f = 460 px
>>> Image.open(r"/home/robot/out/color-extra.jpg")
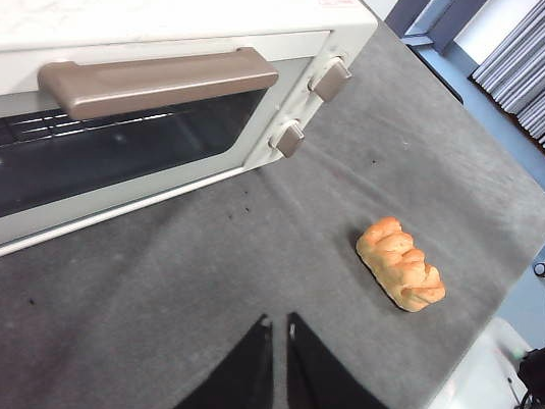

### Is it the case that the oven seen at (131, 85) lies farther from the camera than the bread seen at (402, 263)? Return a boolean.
false

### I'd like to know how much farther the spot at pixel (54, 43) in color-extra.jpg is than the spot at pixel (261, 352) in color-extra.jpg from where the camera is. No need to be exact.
102 mm

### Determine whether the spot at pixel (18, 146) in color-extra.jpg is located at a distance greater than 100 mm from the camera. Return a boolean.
true

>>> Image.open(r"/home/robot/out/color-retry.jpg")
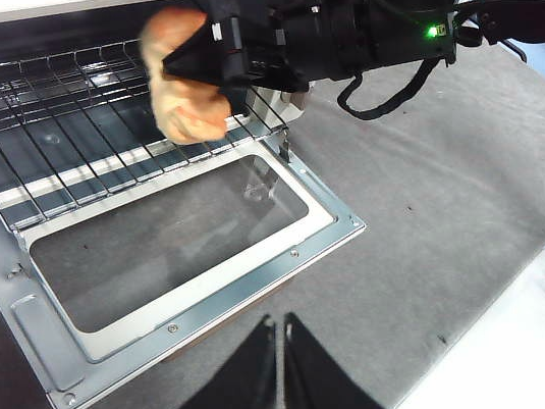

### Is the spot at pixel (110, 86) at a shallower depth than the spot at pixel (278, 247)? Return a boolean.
false

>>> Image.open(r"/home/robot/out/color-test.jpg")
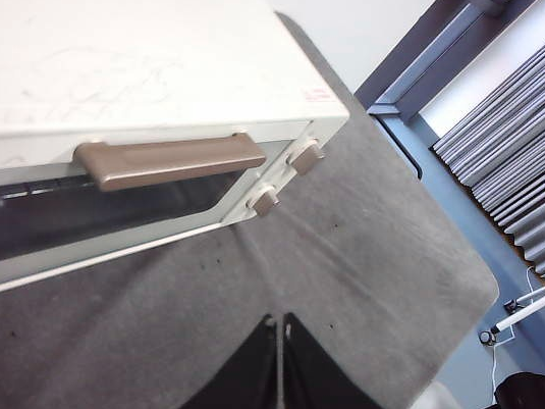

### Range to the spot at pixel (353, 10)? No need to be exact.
1349 mm

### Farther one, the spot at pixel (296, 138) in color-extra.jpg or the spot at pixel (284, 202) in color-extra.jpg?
the spot at pixel (284, 202) in color-extra.jpg

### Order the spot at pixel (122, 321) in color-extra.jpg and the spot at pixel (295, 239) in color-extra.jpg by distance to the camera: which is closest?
the spot at pixel (122, 321) in color-extra.jpg

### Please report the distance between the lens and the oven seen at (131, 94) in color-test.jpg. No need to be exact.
271 mm

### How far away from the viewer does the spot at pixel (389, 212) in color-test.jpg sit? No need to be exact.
836 mm

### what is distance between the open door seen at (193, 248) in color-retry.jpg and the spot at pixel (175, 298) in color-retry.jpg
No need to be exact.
84 mm

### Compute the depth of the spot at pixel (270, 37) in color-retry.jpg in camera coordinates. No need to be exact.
333 mm

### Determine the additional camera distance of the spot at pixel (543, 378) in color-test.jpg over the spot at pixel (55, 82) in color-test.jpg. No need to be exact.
272 mm

